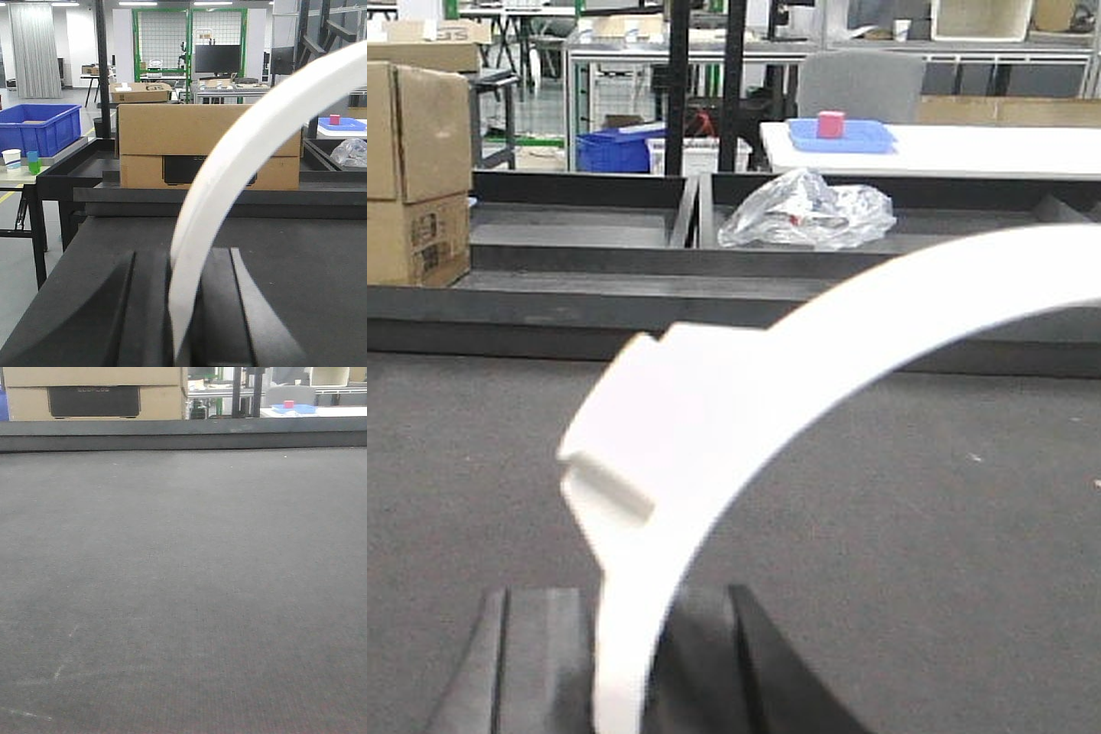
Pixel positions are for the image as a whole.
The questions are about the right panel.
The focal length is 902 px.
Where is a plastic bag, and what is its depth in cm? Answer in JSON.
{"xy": [808, 208], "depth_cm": 155.2}
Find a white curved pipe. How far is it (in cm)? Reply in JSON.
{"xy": [853, 328], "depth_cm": 8.9}
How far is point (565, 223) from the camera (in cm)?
162.9
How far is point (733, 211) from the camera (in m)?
1.749
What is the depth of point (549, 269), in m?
1.237
